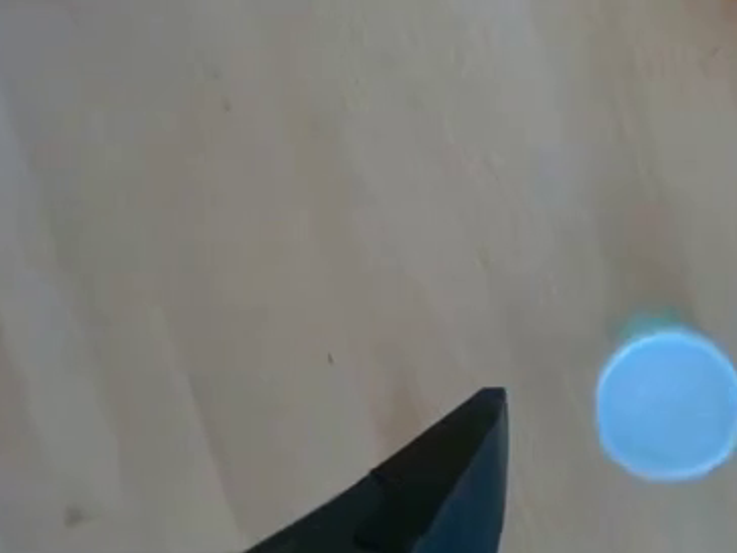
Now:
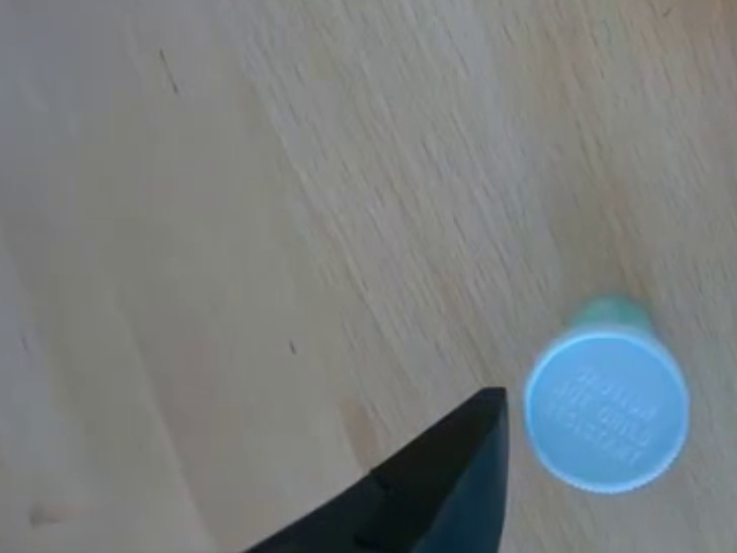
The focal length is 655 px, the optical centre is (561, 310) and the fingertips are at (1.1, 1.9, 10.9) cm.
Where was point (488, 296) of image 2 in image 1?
[543, 302]
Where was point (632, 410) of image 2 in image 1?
[690, 403]
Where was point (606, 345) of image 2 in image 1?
[669, 343]
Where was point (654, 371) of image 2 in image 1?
[716, 374]
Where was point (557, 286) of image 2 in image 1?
[608, 293]
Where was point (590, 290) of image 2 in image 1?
[638, 298]
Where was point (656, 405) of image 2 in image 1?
[711, 399]
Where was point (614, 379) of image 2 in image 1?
[675, 374]
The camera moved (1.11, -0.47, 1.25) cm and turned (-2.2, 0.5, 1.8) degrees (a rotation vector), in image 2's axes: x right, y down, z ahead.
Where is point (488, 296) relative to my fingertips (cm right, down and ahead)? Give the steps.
In image 1: (543, 302)
Lens distortion: small
With the camera's turn undone = (543, 302) rotated by (2.2, -0.5, -1.8) degrees = (537, 277)
Shift in x = 537 − 488 = 49 px
Pixels from centre = 537 − 561 = -24 px
Depth = (focal length × move right − pixels from centre × move ahead) / shift = (655 × 1.11 − (-24) × 1.25) / 49 = (727.05 − (-30)) / 49 = 757.05 / 49 = 15.4 cm
Right of the camera = (x − centre x) × depth / focal length = (488 − 561) × 15.4 / 655 = -1.7 cm
Down from the camera = (y − centre y) × depth / focal length = (296 − 310) × 15.4 / 655 = -0.3 cm
From the fingertips = (right, down, depth) − fingertips = (-1.7, -0.3, 15.4) − (1.1, 1.9, 10.9) = (-2.8, -2.2, 4.5) cm
Between the fingers? no
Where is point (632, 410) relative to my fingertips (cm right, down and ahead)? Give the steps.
In image 1: (690, 403)
Lens distortion: small
With the camera's turn undone = (690, 403) rotated by (2.2, -0.5, -1.8) degrees = (686, 373)
Shift in x = 686 − 632 = 54 px
Pixels from centre = 686 − 561 = 125 px
Depth = (focal length × move right − pixels from centre × move ahead) / shift = (655 × 1.11 − 125 × 1.25) / 54 = (727.05 − 156.25) / 54 = 570.8 / 54 = 10.6 cm
Right of the camera = (x − centre x) × depth / focal length = (632 − 561) × 10.6 / 655 = 1.1 cm
Down from the camera = (y − centre y) × depth / focal length = (410 − 310) × 10.6 / 655 = 1.6 cm
From the fingertips = (right, down, depth) − fingertips = (1.1, 1.6, 10.6) − (1.1, 1.9, 10.9) = (0.0, -0.3, -0.3) cm
Between the fingers? yes
